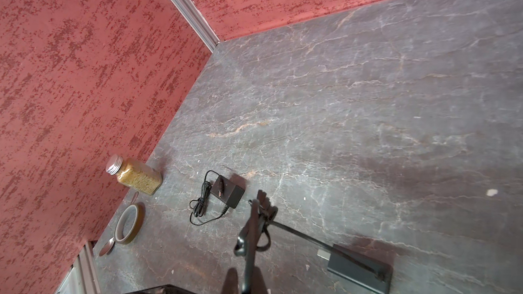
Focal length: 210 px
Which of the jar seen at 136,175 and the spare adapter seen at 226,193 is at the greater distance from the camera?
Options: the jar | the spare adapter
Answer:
the jar
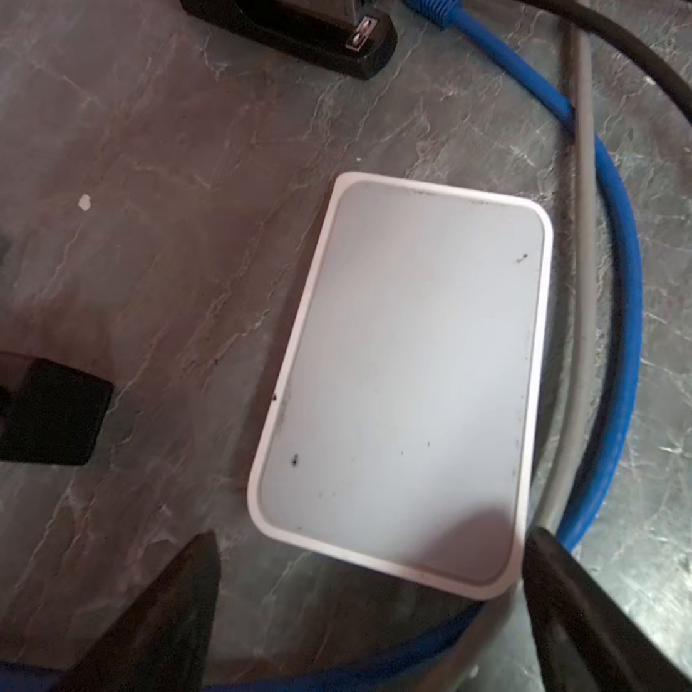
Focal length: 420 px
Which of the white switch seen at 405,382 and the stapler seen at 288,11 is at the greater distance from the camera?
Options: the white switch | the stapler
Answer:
the stapler
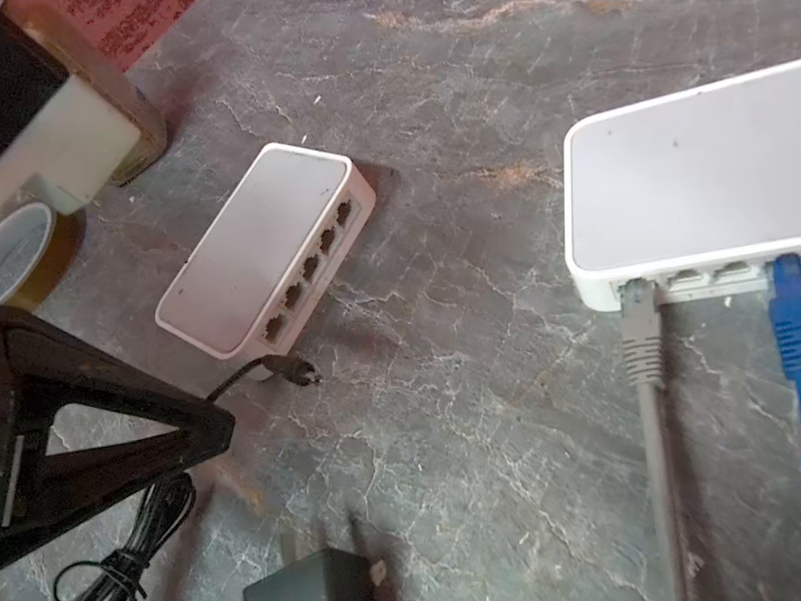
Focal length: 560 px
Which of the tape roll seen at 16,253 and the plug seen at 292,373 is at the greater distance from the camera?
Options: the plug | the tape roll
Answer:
the tape roll
